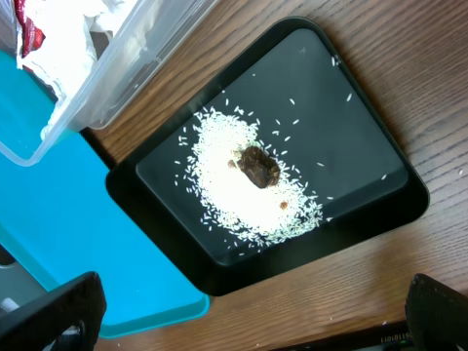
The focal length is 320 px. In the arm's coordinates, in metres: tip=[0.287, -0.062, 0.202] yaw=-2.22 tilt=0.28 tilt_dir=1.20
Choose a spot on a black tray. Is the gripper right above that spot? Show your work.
Black tray: pixel (290, 67)
Going straight down, the gripper lands at: (319, 103)
Error right in the picture ≈ -0.028 m
Error up in the picture ≈ 0.028 m
Picture right, in the arm's axes = (cos(yaw), sin(yaw)) = (cos(-2.22), sin(-2.22)) = (-0.605, -0.797)
Picture up, in the arm's axes = (-sin(yaw), cos(yaw)) = (0.797, -0.605)
Move = error right * picture right + error up * picture up = -0.028 * (-0.605, -0.797) + 0.028 * (0.797, -0.605) = (0.039, 0.005) m
Target = tip + move = (0.287, -0.062) + (0.039, 0.005) = (0.326, -0.057) m
Distance to move = sqrt(0.039^2 + 0.005^2) = 0.039 m
Lined up (within 0.02 m)? 0.039 >= 0.02, so no
